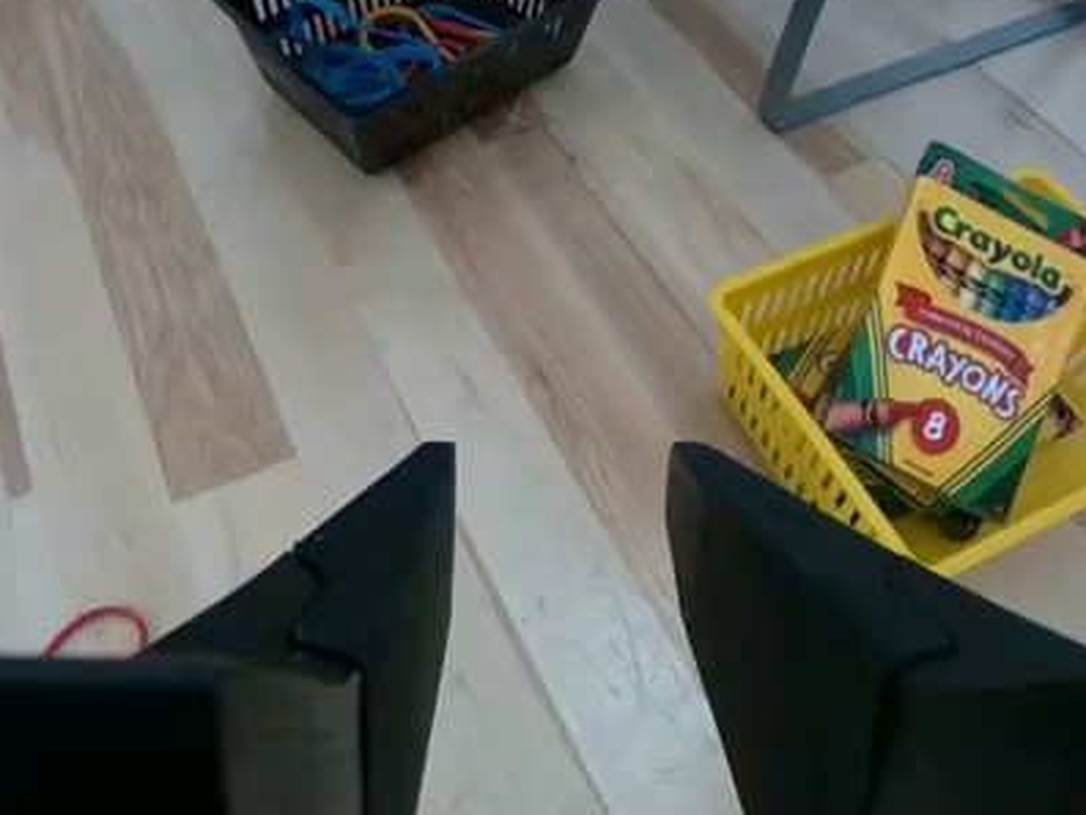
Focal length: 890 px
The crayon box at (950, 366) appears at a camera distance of 28.9 centimeters.
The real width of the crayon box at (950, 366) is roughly 7.0 centimeters.
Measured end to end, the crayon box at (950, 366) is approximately 10.0 centimeters.
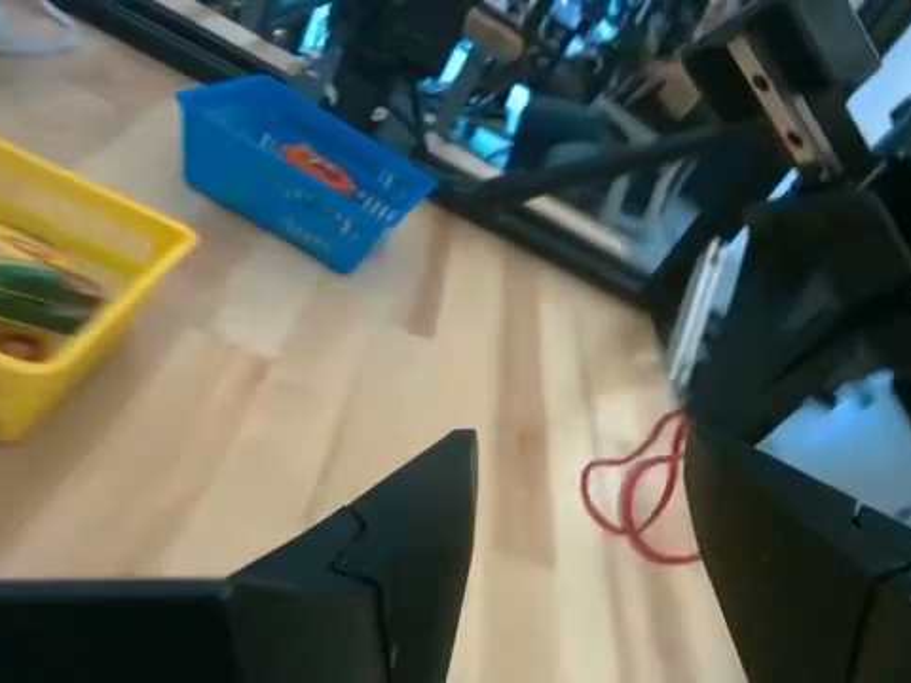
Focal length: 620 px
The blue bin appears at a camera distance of 45.8 centimeters.
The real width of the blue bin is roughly 14.8 centimeters.
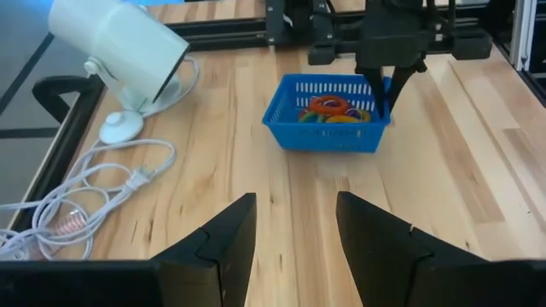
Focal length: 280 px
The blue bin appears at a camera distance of 35.6 centimeters.
